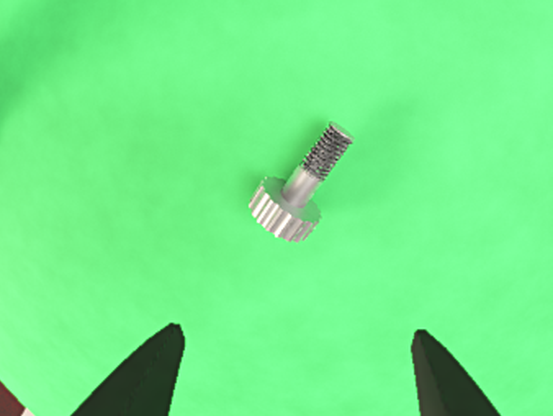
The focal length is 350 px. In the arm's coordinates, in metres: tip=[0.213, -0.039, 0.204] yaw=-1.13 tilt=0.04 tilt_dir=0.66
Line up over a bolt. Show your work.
Bolt: pixel (292, 200)
Going straight down, the gripper lands at: (312, 192)
Offset right in the picture ≈ -0.013 m
Offset up in the picture ≈ -0.005 m
Picture right, in the arm's axes = (cos(yaw), sin(yaw)) = (cos(-1.13), sin(-1.13)) = (0.427, -0.904)
Picture up, in the arm's axes = (-sin(yaw), cos(yaw)) = (0.904, 0.427)
Move = offset right · picture right + offset up · picture up = -0.013 · (0.427, -0.904) + (-0.005) · (0.904, 0.427) = (-0.010, 0.010) m
New position = tip + move = (0.213, -0.039) + (-0.010, 0.010) = (0.203, -0.029) m
Distance to move = √((-0.010)² + 0.010²) = 0.014 m
Lined up before moving (within 0.02 m)? 0.014 < 0.02, so yes
